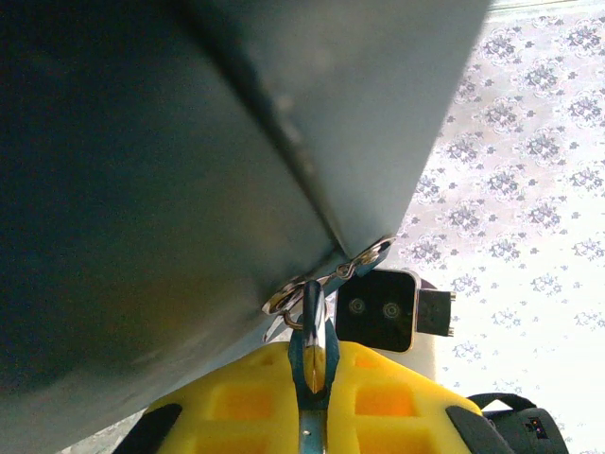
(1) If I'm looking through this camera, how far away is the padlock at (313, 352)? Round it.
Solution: around 8 centimeters
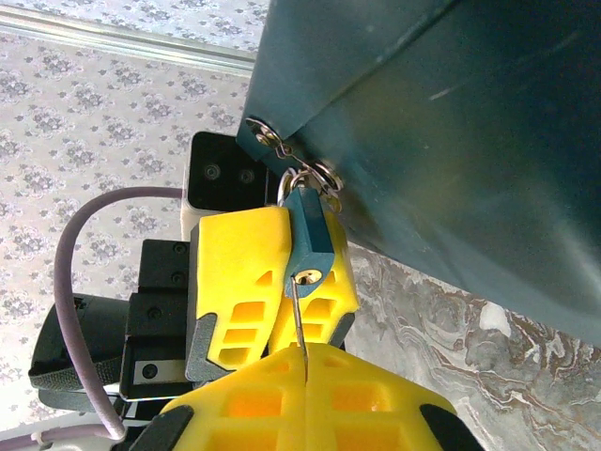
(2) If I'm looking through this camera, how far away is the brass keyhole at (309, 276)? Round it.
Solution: around 11 centimeters
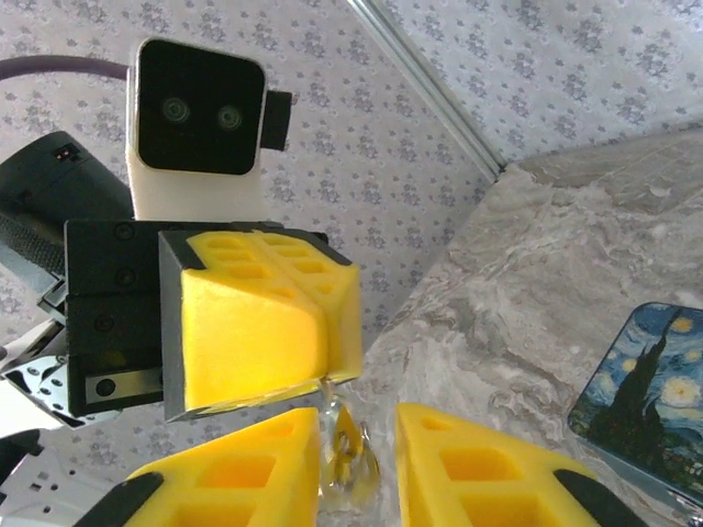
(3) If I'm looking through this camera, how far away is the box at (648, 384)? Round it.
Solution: around 31 centimeters
